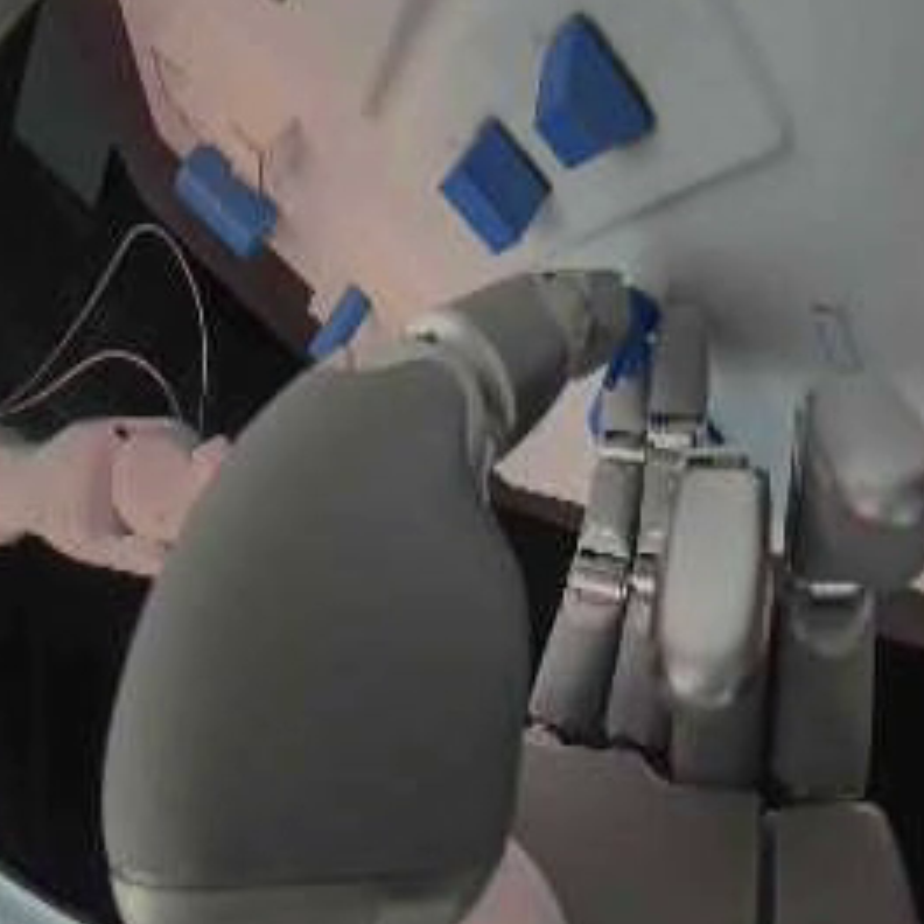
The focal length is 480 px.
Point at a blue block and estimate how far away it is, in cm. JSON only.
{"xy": [589, 106], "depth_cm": 7.6}
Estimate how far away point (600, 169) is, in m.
0.100
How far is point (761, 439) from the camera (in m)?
0.153
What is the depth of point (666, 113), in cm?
8.0
